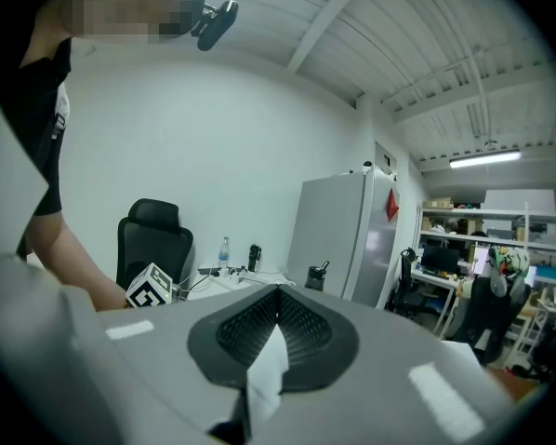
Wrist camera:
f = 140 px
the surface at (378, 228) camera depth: 62.4 cm
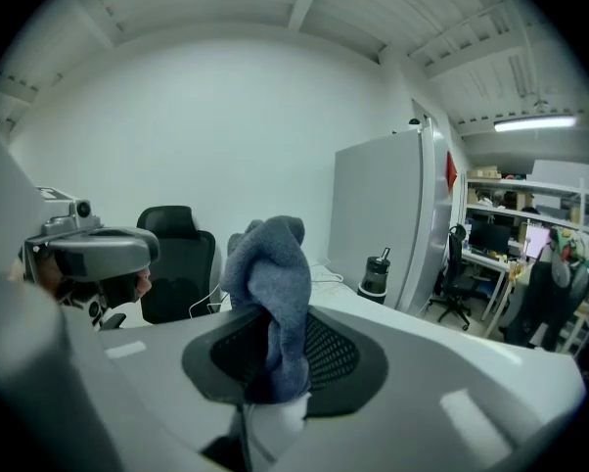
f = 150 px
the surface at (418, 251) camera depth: 45.4 cm
